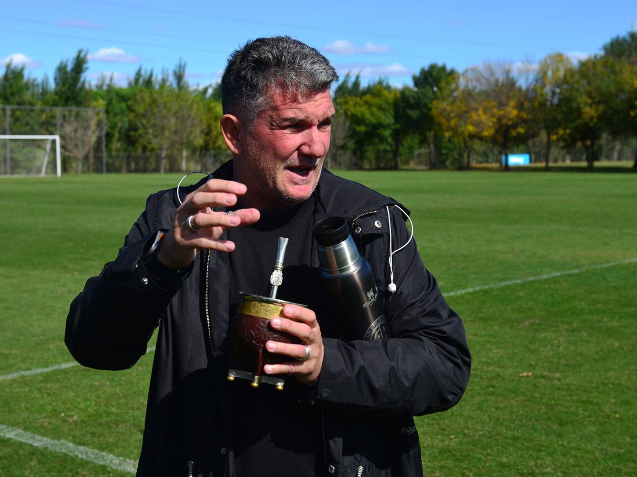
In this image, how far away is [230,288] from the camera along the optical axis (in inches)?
98.1

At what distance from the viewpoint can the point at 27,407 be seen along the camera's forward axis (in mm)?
5837

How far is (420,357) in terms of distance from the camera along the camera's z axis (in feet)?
7.61

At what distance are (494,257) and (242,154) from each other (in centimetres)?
1081

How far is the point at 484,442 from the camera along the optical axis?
17.0 ft

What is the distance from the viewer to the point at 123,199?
27.5 m

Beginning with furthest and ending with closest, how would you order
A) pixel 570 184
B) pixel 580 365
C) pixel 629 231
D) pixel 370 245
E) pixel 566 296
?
1. pixel 570 184
2. pixel 629 231
3. pixel 566 296
4. pixel 580 365
5. pixel 370 245

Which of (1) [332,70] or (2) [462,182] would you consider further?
(2) [462,182]

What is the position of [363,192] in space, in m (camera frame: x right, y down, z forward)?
(0.13, -0.13, 2.55)

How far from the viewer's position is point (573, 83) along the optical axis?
6947 cm

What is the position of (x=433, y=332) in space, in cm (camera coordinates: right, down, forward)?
(30, 25, 241)

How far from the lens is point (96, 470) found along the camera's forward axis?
478 cm

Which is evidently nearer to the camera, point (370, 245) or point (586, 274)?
point (370, 245)

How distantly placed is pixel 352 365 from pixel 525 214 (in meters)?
19.3

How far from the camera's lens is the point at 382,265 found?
2.40 meters

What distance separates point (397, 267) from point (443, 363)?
0.28 meters

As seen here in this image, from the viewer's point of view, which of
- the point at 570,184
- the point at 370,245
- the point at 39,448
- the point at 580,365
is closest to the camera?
the point at 370,245

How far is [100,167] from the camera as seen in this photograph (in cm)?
6719

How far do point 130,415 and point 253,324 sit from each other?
12.9ft

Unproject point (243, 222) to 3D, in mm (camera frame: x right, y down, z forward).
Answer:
(-169, -36, 2050)

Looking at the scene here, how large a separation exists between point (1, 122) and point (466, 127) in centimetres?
3687

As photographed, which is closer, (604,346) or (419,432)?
(419,432)

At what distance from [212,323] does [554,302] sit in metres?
7.51
